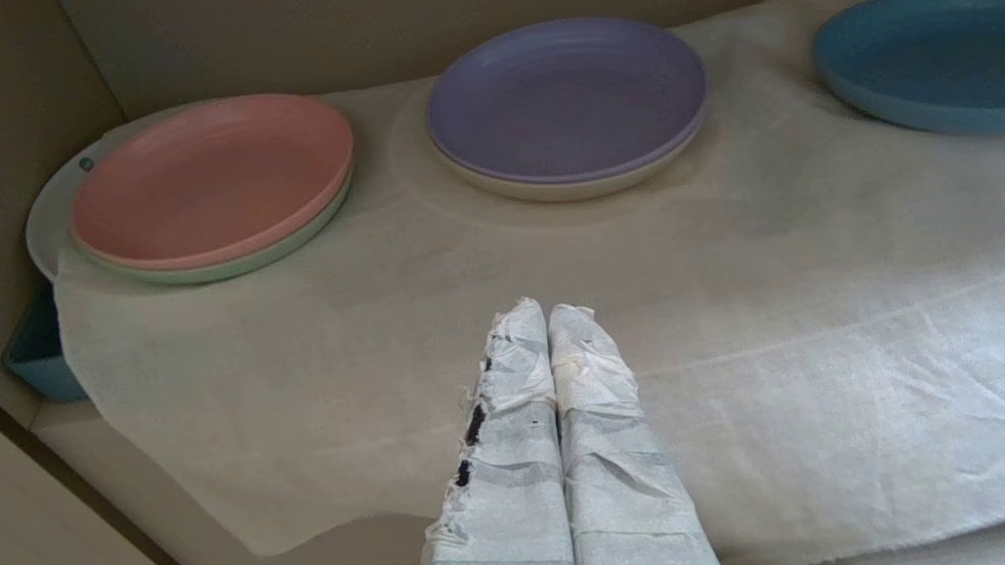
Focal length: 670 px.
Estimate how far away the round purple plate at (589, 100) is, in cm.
47.8
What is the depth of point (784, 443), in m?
0.425
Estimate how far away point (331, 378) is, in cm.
41.9
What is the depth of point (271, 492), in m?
0.485
